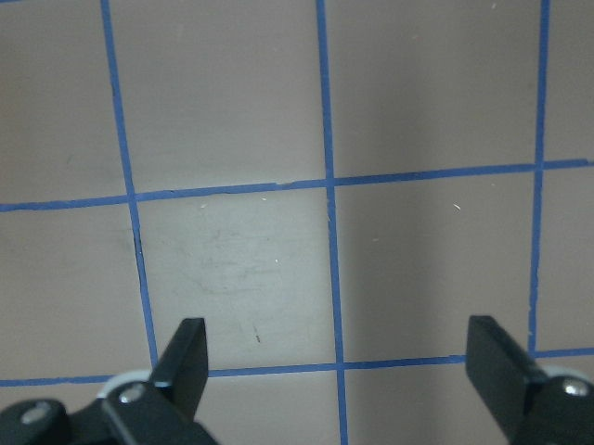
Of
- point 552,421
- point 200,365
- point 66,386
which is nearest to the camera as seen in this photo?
point 552,421

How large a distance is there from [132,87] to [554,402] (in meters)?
0.518

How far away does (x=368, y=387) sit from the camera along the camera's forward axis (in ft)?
1.855

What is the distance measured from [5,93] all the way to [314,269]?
422 mm

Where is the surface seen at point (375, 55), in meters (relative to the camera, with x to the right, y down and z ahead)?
(0.079, -0.186, 0.486)

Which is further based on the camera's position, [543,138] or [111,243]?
[111,243]

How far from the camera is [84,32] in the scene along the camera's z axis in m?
0.492

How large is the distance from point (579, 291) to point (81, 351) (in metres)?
0.638

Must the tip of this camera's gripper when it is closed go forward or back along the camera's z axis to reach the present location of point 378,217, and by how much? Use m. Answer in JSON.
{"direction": "forward", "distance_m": 0.362}

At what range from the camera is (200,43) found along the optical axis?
49.0cm

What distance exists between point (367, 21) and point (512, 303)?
37.8 centimetres

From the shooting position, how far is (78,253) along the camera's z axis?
543mm

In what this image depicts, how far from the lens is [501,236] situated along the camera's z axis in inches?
20.47

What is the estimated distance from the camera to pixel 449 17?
0.475 metres

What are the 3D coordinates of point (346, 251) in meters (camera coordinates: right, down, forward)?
(0.051, 0.037, 0.531)

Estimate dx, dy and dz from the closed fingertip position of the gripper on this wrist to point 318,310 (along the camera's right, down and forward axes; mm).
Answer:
(6, 74, 388)

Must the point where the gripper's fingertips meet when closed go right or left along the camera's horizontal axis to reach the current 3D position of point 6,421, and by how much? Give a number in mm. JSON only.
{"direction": "left", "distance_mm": 74}

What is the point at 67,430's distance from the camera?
0.309ft

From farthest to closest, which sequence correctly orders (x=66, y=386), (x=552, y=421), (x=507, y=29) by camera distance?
1. (x=66, y=386)
2. (x=507, y=29)
3. (x=552, y=421)

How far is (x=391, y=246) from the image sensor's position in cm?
52.8

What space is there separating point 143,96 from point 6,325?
0.354 m

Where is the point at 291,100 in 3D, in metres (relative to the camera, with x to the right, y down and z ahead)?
(-0.015, -0.139, 0.499)

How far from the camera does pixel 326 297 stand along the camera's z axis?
0.543 metres

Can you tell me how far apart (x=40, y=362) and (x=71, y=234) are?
0.615ft

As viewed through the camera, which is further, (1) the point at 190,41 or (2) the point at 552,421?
(1) the point at 190,41

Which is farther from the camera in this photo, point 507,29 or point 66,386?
point 66,386

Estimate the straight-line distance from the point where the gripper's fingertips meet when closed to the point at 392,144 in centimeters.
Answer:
37.9
